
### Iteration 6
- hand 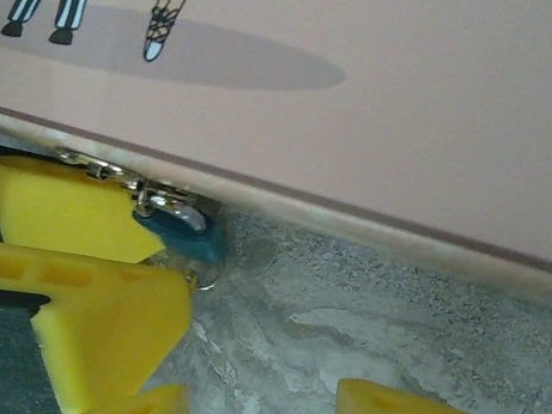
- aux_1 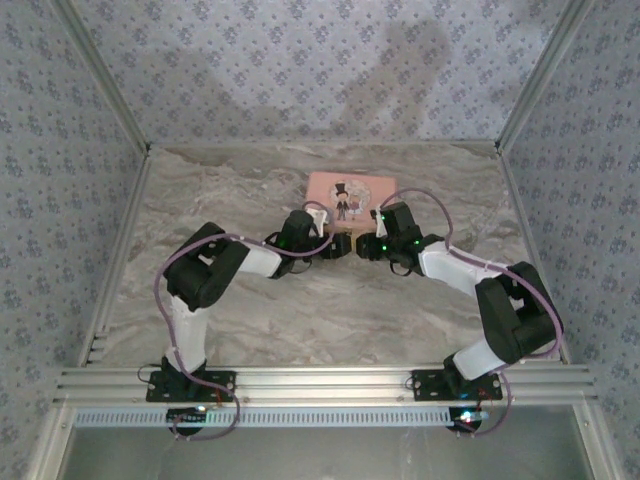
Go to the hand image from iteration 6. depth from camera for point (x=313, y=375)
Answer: About 14.9 cm from the camera.

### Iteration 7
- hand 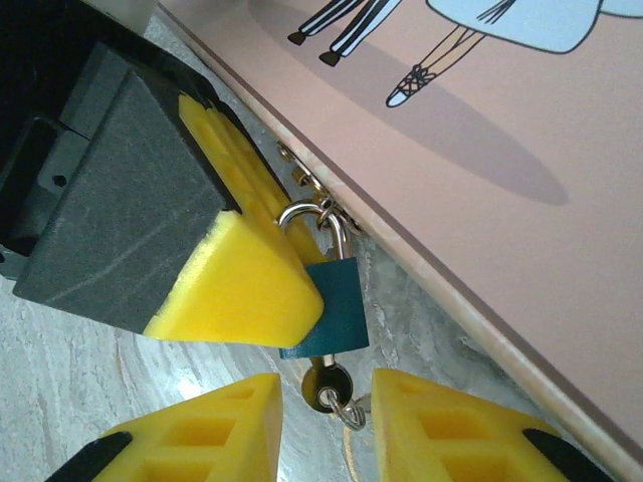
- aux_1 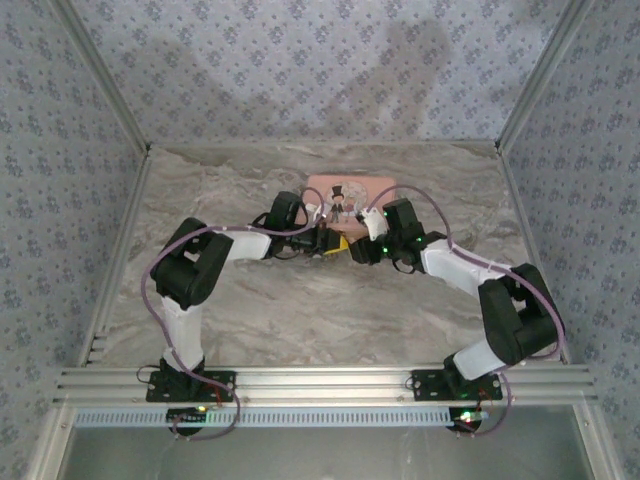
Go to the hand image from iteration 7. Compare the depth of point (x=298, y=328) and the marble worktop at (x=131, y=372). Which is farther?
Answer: The marble worktop at (x=131, y=372), I'd say.
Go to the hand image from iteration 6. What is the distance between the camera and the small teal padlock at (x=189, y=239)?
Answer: I'd estimate 14.4 cm.
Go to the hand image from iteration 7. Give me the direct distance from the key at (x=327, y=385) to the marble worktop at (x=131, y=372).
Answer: approx 14.7 cm
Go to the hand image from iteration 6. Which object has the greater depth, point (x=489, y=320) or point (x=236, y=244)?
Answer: That's point (x=236, y=244).
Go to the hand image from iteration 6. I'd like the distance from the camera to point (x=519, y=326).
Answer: The depth is 13.4 cm.
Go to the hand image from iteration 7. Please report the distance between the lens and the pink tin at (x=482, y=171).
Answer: The camera is 8.5 cm from the pink tin at (x=482, y=171).
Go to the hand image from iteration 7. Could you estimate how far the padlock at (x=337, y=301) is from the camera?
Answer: 10.2 cm.
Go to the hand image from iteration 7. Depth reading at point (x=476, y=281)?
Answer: Point (x=476, y=281) sits about 7.7 cm away.
